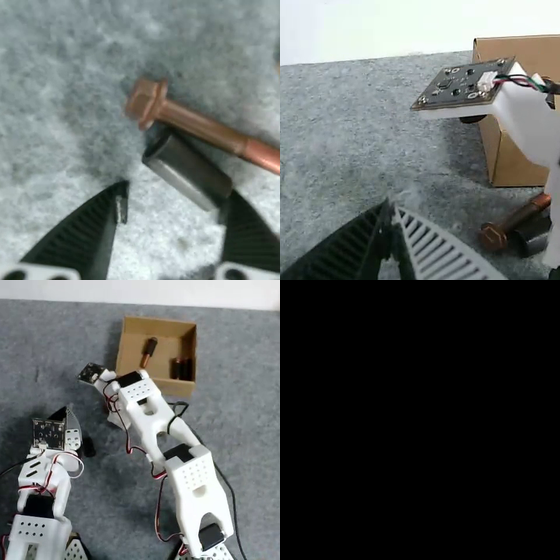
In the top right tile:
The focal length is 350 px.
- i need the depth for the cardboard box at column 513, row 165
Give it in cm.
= 24.6
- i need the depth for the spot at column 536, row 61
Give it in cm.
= 35.8
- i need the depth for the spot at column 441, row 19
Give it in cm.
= 41.7
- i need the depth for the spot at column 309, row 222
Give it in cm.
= 24.4
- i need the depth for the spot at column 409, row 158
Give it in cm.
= 29.1
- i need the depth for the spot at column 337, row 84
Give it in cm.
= 39.2
